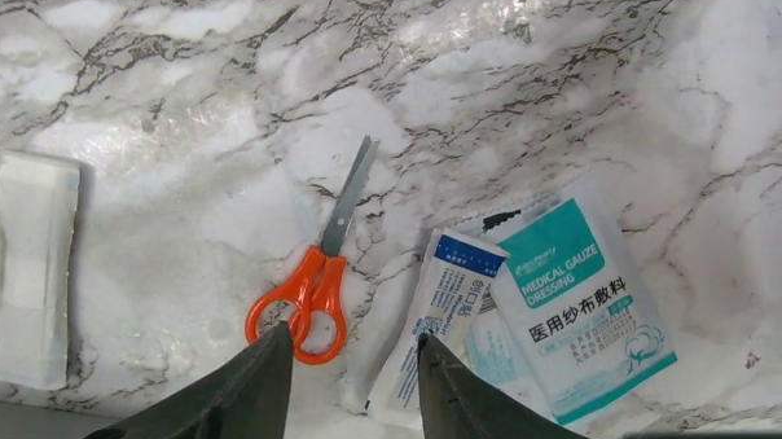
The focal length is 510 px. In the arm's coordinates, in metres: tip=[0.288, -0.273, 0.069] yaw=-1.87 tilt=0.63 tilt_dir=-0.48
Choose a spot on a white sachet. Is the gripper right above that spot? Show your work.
White sachet: pixel (430, 317)
Where the gripper would land: (338, 296)
Gap right in the image ≈ 0.034 m
Gap up in the image ≈ -0.006 m
Image right, in the arm's axes = (cos(yaw), sin(yaw)) = (cos(-1.87), sin(-1.87)) = (-0.295, -0.956)
Image up, in the arm's axes = (-sin(yaw), cos(yaw)) = (0.956, -0.295)
Move = gap right × image right + gap up × image up = 0.034 × (-0.295, -0.956) + (-0.006) × (0.956, -0.295) = (-0.016, -0.031) m
New position = tip + move = (0.288, -0.273) + (-0.016, -0.031) = (0.272, -0.304) m
Length of the move = √((-0.016)² + (-0.031)²) = 0.035 m
Lined up (within 0.02 m)? 0.035 ≥ 0.02, so no
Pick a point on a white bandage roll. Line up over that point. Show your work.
White bandage roll: pixel (26, 271)
Where the gripper would land: (338, 296)
Gap right in the image ≈ -0.108 m
Gap up in the image ≈ 0.016 m
Image right, in the arm's axes = (cos(yaw), sin(yaw)) = (cos(-1.87), sin(-1.87)) = (-0.295, -0.956)
Image up, in the arm's axes = (-sin(yaw), cos(yaw)) = (0.956, -0.295)
Move = gap right × image right + gap up × image up = -0.108 × (-0.295, -0.956) + 0.016 × (0.956, -0.295) = (0.047, 0.099) m
New position = tip + move = (0.288, -0.273) + (0.047, 0.099) = (0.335, -0.174) m
Length of the move = √(0.047² + 0.099²) = 0.110 m
Lined up before the move (within 0.02 m)? 0.110 ≥ 0.02, so no
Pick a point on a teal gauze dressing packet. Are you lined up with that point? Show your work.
Teal gauze dressing packet: pixel (579, 304)
Where the gripper would land: (338, 296)
Gap right in the image ≈ 0.098 m
Gap up in the image ≈ -0.006 m
Image right, in the arm's axes = (cos(yaw), sin(yaw)) = (cos(-1.87), sin(-1.87)) = (-0.295, -0.956)
Image up, in the arm's axes = (-sin(yaw), cos(yaw)) = (0.956, -0.295)
Move = gap right × image right + gap up × image up = 0.098 × (-0.295, -0.956) + (-0.006) × (0.956, -0.295) = (-0.035, -0.092) m
New position = tip + move = (0.288, -0.273) + (-0.035, -0.092) = (0.253, -0.365) m
Length of the move = √((-0.035)² + (-0.092)²) = 0.098 m
Lined up (within 0.02 m)? 0.098 ≥ 0.02, so no
